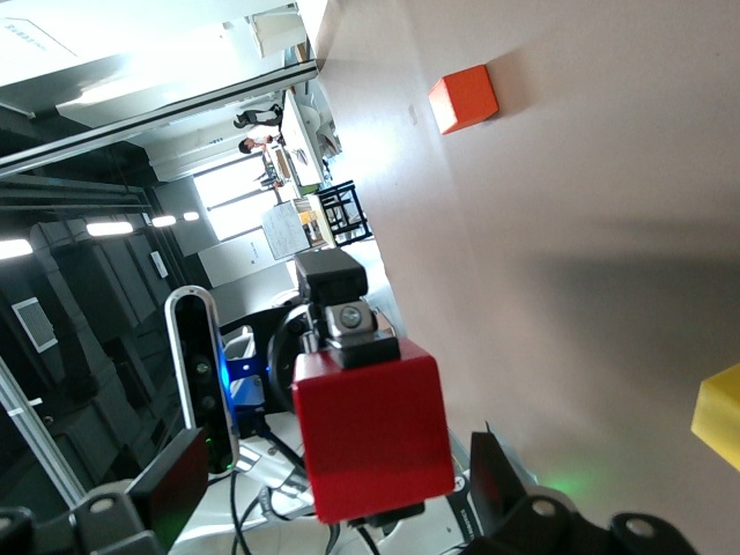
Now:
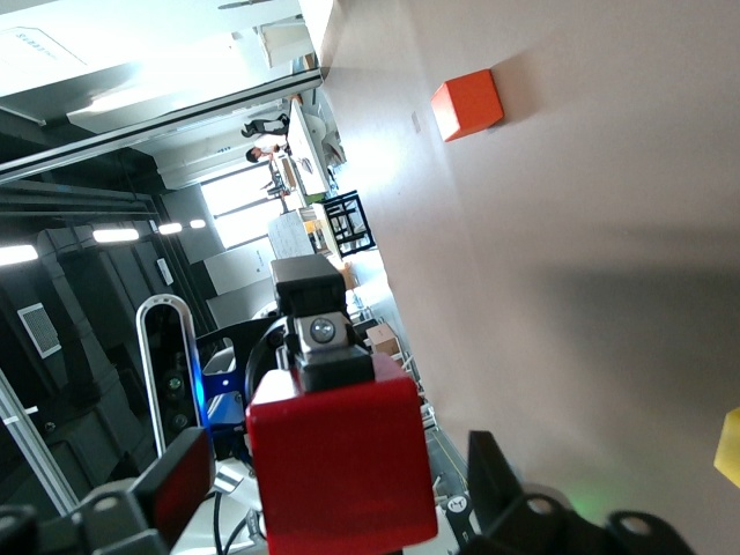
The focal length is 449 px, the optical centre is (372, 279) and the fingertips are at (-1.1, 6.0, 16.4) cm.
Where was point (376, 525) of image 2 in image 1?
[403, 478]
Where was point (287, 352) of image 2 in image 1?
[317, 336]
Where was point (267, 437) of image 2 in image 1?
[310, 407]
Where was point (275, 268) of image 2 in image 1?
[300, 262]
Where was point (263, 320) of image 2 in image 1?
[280, 309]
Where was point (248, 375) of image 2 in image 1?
[270, 359]
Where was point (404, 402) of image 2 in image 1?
[427, 377]
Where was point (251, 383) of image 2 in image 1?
[274, 366]
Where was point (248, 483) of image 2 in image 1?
[265, 461]
